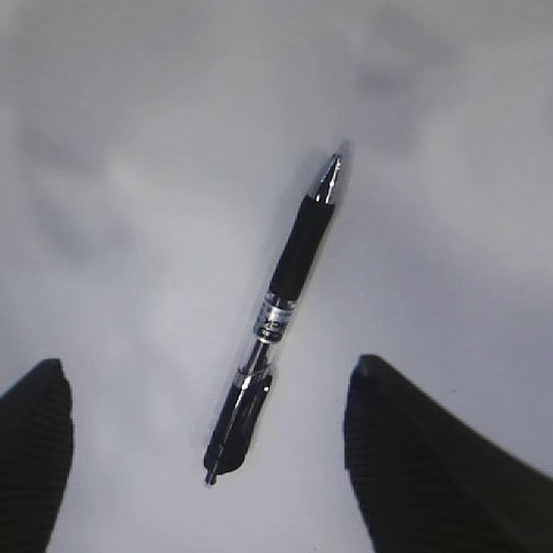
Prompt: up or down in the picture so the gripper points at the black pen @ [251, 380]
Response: down

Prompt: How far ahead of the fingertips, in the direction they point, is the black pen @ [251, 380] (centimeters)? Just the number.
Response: 7.8

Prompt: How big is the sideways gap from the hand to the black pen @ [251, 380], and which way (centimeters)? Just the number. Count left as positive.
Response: -2.0

